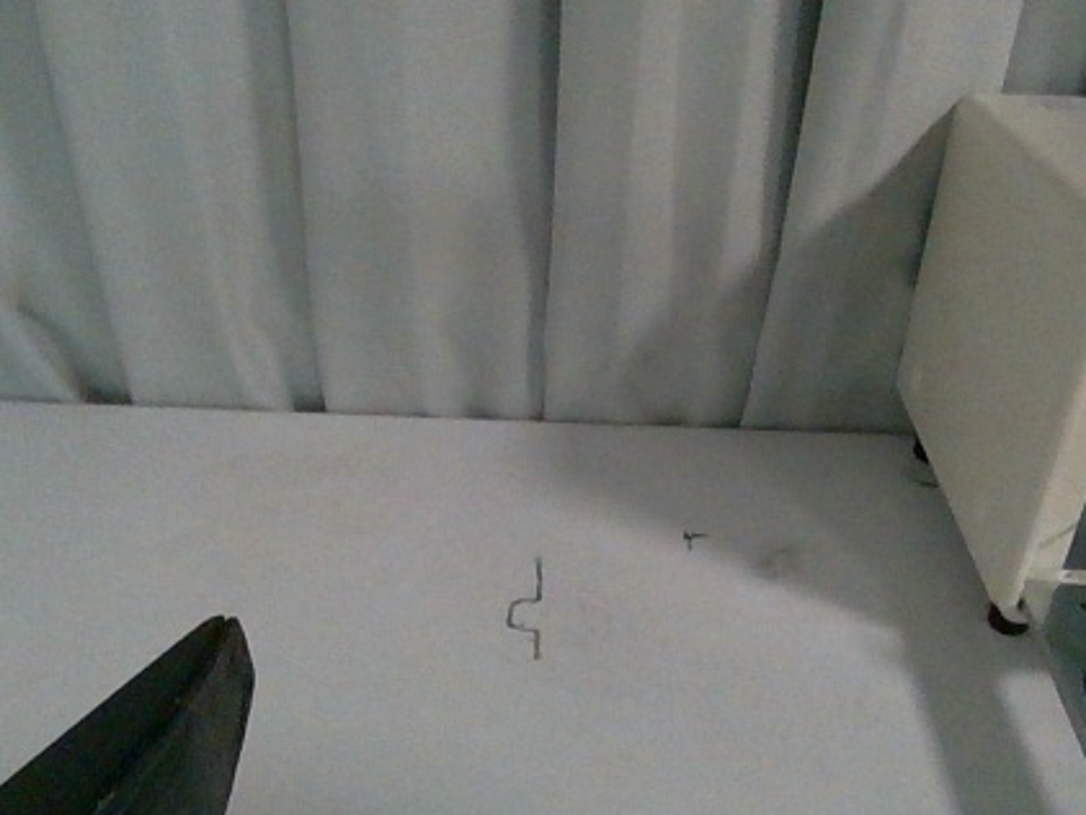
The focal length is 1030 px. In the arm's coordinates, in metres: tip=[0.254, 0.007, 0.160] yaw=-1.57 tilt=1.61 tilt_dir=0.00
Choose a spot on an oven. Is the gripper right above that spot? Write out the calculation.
Oven: pixel (1069, 341)
Spot straight below the gripper: below the picture
Gap right in the picture ≈ 0.190 m
Gap up in the picture ≈ 0.271 m
Picture right, in the arm's axes = (cos(yaw), sin(yaw)) = (cos(-1.57), sin(-1.57)) = (0.001, -1.000)
Picture up, in the arm's axes = (-sin(yaw), cos(yaw)) = (1.000, 0.001)
Move = gap right · picture right + gap up · picture up = 0.190 · (0.001, -1.000) + 0.271 · (1.000, 0.001) = (0.271, -0.190) m
Target = tip + move = (0.254, 0.007) + (0.271, -0.190) = (0.525, -0.183) m
Length of the move = √(0.271² + (-0.190)²) = 0.331 m
Lined up (within 0.02 m)? 0.331 ≥ 0.02, so no
